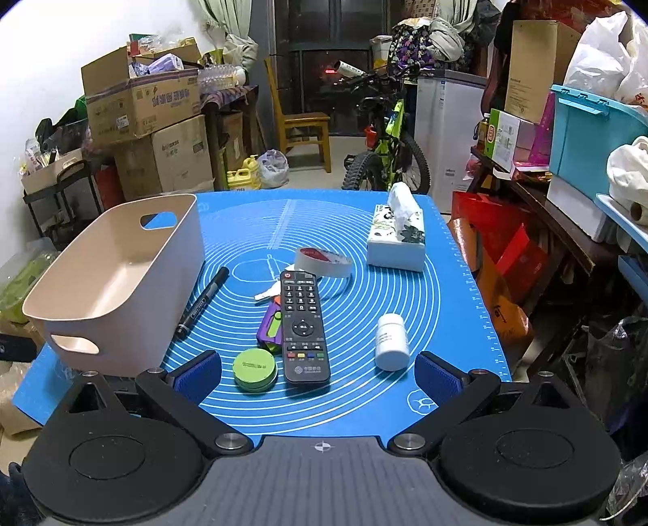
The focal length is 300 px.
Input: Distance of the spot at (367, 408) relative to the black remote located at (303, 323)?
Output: 12.4 cm
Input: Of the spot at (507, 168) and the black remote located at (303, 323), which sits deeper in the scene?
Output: the spot at (507, 168)
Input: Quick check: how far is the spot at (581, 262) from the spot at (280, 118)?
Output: 203.7 cm
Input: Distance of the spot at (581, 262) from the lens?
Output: 51.7 cm
